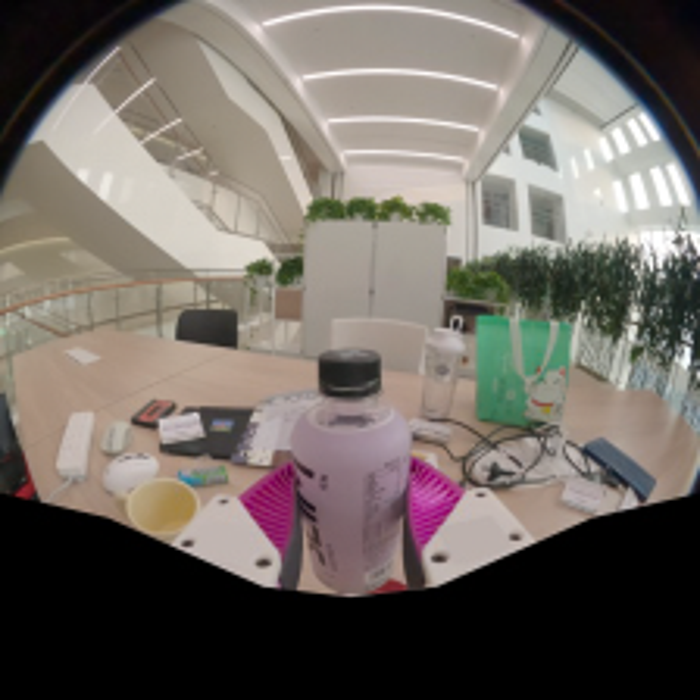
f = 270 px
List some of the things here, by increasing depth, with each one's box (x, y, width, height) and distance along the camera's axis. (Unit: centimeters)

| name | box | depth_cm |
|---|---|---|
| clear plastic bottle | [291, 350, 121, 244] | 9.3 |
| yellow paper cup | [125, 478, 75, 63] | 22.1 |
| black notebook | [159, 406, 94, 53] | 48.9 |
| green gift bag | [475, 316, 97, 112] | 53.1 |
| white power strip | [409, 419, 41, 25] | 53.6 |
| clear plastic bottle | [422, 328, 44, 91] | 54.6 |
| white chair | [331, 319, 97, 53] | 103.8 |
| black chair | [175, 309, 63, 38] | 149.7 |
| green potted plant | [416, 203, 34, 22] | 266.3 |
| green potted plant | [378, 197, 38, 25] | 270.9 |
| green potted plant | [347, 197, 31, 25] | 273.6 |
| green potted plant | [306, 197, 41, 25] | 274.0 |
| green potted plant | [447, 266, 62, 40] | 276.5 |
| green potted plant | [247, 259, 28, 29] | 310.0 |
| green potted plant | [275, 256, 28, 32] | 315.0 |

